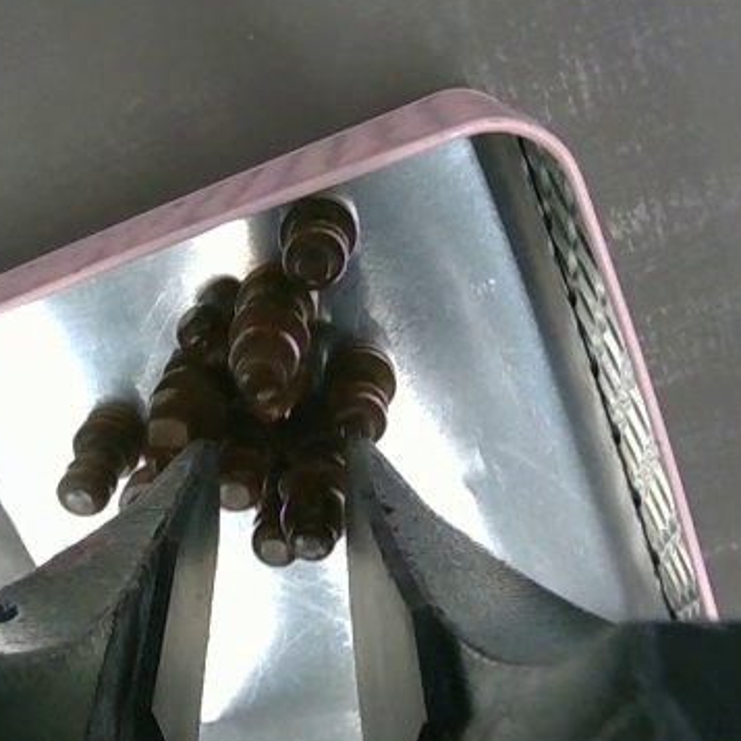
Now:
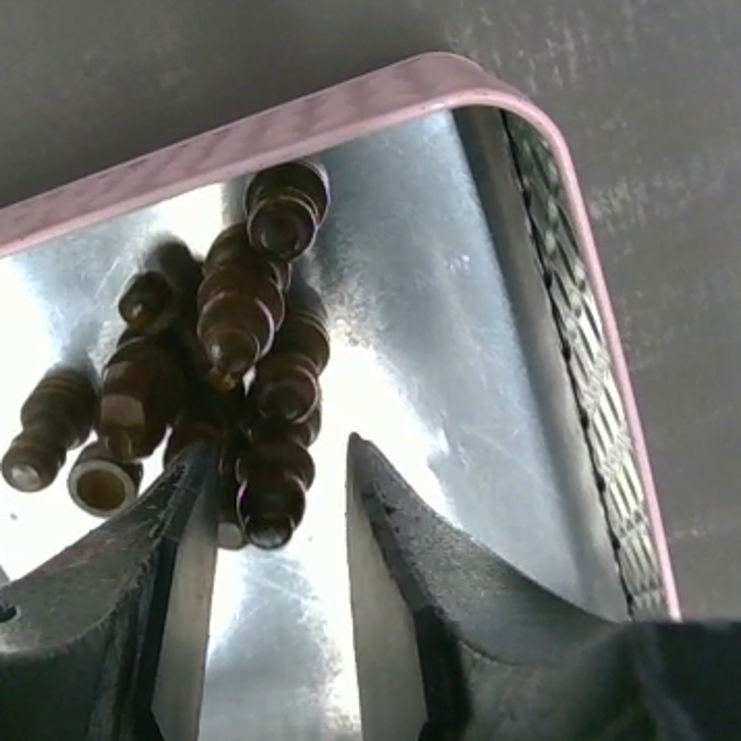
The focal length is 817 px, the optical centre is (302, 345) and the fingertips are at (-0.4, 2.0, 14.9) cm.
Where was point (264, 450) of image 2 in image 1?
[306, 468]
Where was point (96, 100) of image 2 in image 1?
[139, 147]
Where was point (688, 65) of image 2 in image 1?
[696, 89]
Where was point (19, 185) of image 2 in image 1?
[70, 228]
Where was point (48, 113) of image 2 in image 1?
[95, 160]
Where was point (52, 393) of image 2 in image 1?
[103, 423]
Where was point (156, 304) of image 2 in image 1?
[213, 334]
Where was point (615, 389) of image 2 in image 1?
[641, 401]
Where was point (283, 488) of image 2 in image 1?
[323, 501]
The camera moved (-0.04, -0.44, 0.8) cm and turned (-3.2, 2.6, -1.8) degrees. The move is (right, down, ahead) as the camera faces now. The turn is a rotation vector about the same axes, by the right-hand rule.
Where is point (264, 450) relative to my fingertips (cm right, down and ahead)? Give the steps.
Same point in image 1: (306, 468)
Lens distortion: small
Corrected for the turn = (306, 468) rotated by (3.2, -2.6, 1.8) degrees = (266, 421)
Shift in y = 421 − 450 = -29 px
Pixels from centre = 421 − 345 = 76 px
Depth = (focal length × move down − pixels from centre × move ahead) / shift = (817 × (-0.44) − 76 × 0.8) / (-29) = (-359.48 − 60.8) / (-29) = -420.28 / (-29) = 14.5 cm
Right of the camera = (x − centre x) × depth / focal length = (264 − 302) × 14.5 / 817 = -0.7 cm
Down from the camera = (y − centre y) × depth / focal length = (450 − 345) × 14.5 / 817 = 1.9 cm
From the fingertips = (right, down, depth) − fingertips = (-0.7, 1.9, 14.5) − (-0.4, 2.0, 14.9) = (-0.3, -0.1, -0.4) cm
Between the fingers? yes
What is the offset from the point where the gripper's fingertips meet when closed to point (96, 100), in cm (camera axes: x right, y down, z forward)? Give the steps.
Same point in image 1: (139, 147)
Lens distortion: small
Corrected for the turn = (139, 147) rotated by (3.2, -2.6, 1.8) degrees = (104, 90)
Shift in y = 90 − 100 = -10 px
Pixels from centre = 90 − 345 = -255 px
Depth = (focal length × move down − pixels from centre × move ahead) / shift = (817 × (-0.44) − (-255) × 0.8) / (-10) = (-359.48 − (-204)) / (-10) = -155.48 / (-10) = 15.5 cm
Right of the camera = (x − centre x) × depth / focal length = (96 − 302) × 15.5 / 817 = -3.9 cm
Down from the camera = (y − centre y) × depth / focal length = (100 − 345) × 15.5 / 817 = -4.6 cm
From the fingertips = (right, down, depth) − fingertips = (-3.9, -4.6, 15.5) − (-0.4, 2.0, 14.9) = (-3.5, -6.6, 0.6) cm
Between the fingers? no
